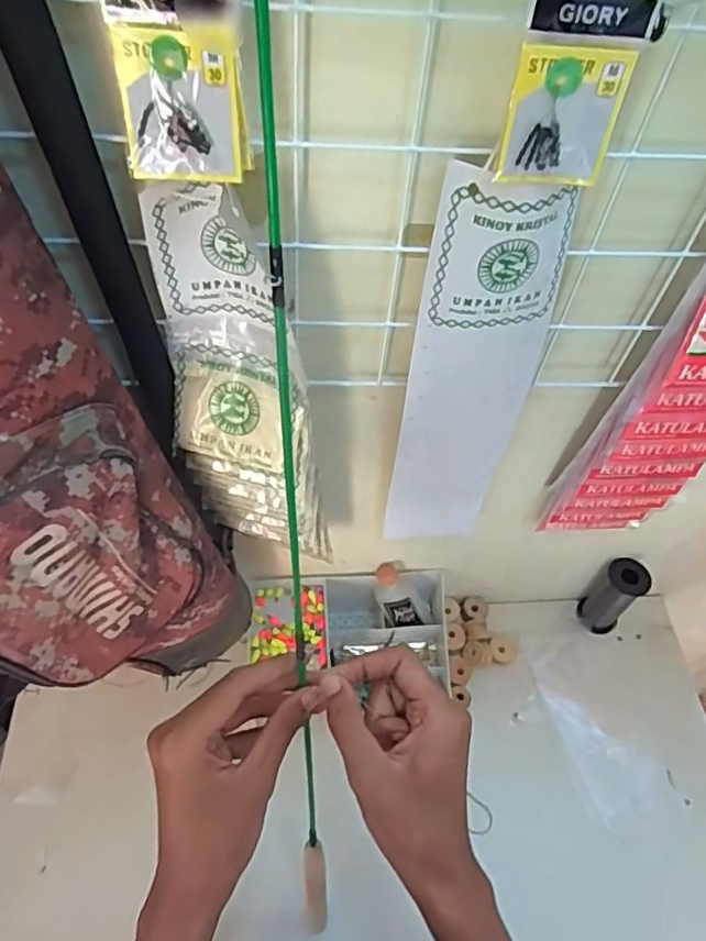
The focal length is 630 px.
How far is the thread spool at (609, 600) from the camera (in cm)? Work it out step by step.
Edge pixels: (641, 563), (582, 625)
True span ≈ 10.7 cm
Apparent span = √((641 - 582)² + (625 - 563)²) = 86 px
Distance from the camera = focal length × true span / apparent span = 630 × 10.7 / 86 = 78.4 cm
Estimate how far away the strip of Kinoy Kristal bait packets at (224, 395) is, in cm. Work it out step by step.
Edge pixels: (205, 184), (259, 537)
True span ≈ 25.2 cm
Apparent span = √((259 - 205)² + (537 - 184)²) = 357 px
Distance from the camera = focal length × true span / apparent span = 630 × 25.2 / 357 = 44.5 cm
